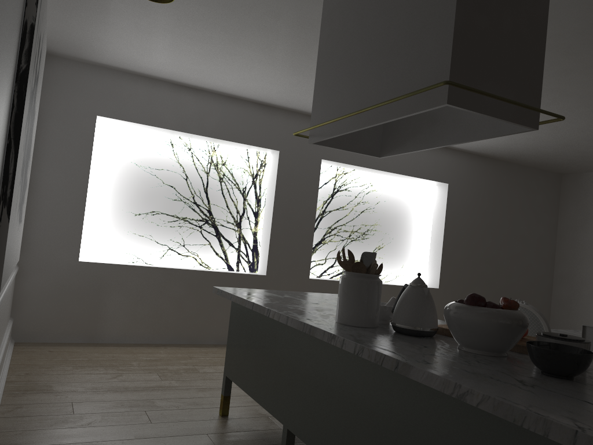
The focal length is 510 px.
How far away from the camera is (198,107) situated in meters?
4.82

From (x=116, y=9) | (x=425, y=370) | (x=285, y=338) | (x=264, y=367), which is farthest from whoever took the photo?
(x=116, y=9)

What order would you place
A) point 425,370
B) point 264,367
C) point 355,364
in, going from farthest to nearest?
1. point 264,367
2. point 355,364
3. point 425,370

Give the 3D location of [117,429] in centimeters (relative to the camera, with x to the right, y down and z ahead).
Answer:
(-90, 104, 258)

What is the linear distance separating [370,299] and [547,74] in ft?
8.21

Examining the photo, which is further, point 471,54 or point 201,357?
point 201,357

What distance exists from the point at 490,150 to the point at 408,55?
15.6 feet

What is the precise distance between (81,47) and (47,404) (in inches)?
105

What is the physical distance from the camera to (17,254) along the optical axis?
9.23 feet

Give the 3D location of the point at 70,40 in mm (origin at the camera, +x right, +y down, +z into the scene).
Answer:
(-1707, -1375, 3876)

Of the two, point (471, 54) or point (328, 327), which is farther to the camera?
point (328, 327)

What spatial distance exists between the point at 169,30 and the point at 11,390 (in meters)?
2.47

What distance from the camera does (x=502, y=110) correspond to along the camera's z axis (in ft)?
5.40

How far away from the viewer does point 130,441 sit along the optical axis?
2456 millimetres

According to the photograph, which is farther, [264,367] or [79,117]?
[79,117]

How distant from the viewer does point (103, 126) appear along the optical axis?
4835mm

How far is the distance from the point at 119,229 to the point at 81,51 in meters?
1.63

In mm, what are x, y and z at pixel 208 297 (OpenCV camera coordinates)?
(-833, 712, 4874)

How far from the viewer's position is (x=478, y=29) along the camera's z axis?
1599 mm

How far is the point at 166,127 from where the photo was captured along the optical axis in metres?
4.69

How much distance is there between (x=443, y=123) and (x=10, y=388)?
283 cm

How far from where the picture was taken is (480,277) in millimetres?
6419

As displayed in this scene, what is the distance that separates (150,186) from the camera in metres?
5.03
